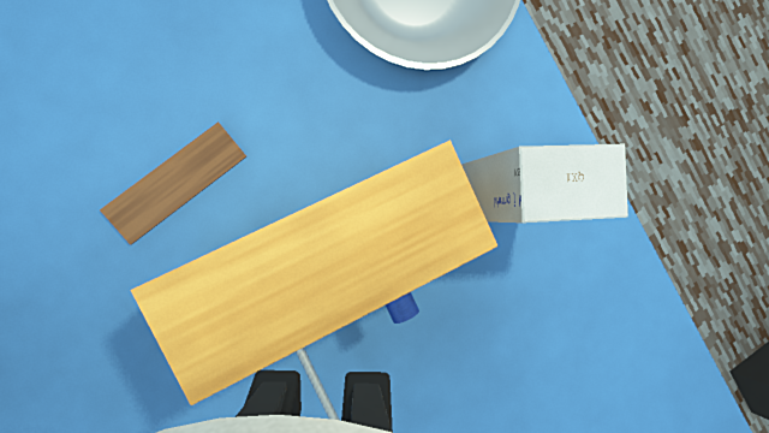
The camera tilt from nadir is 10 deg.
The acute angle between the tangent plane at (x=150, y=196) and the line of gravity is 90 deg.
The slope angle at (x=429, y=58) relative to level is 54 deg.
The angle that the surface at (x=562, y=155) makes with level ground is 0 deg.
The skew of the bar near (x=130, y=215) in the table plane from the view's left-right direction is 39 deg.
